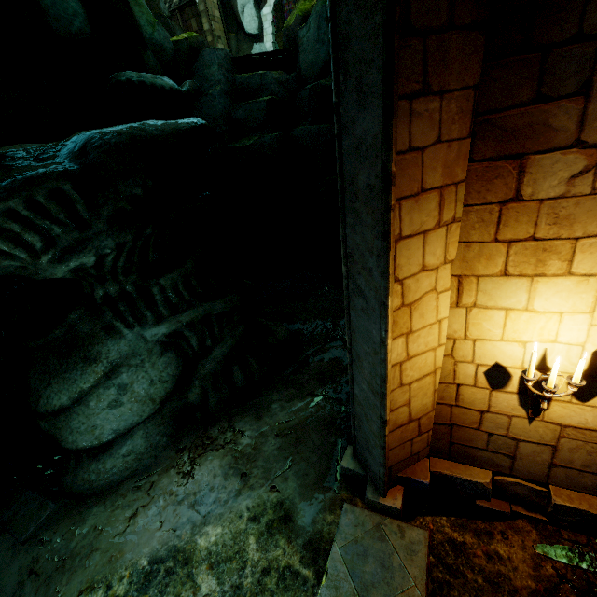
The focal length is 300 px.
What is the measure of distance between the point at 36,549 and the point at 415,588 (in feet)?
18.2

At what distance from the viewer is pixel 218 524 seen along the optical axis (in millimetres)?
4297

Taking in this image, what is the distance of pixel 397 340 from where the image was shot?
9.82 ft

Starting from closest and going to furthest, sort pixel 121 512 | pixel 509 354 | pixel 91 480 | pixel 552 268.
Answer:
pixel 552 268 → pixel 509 354 → pixel 121 512 → pixel 91 480

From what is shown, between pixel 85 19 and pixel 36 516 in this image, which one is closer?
pixel 36 516

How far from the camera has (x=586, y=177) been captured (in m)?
2.21

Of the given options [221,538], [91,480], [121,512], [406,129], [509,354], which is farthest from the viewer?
[91,480]

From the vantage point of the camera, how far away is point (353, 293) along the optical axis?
3256 millimetres

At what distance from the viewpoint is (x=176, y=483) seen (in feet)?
16.0

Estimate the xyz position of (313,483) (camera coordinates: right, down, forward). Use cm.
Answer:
(23, 282, 454)

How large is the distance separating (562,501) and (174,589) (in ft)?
15.6

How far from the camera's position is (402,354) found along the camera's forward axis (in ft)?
10.2

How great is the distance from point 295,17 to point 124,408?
14.8 m

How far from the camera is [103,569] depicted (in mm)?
4102

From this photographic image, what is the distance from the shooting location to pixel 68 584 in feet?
13.4

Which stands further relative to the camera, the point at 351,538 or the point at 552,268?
the point at 351,538

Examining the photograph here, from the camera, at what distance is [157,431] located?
220 inches

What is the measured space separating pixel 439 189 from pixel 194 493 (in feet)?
17.6

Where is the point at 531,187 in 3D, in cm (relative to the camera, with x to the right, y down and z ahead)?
(184, -88, 236)

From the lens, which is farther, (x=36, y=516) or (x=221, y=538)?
(x=36, y=516)

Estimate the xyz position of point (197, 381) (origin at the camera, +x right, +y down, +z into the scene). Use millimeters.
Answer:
(-2085, 1700, 6148)

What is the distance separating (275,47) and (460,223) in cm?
3093

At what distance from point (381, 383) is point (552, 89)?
272 cm
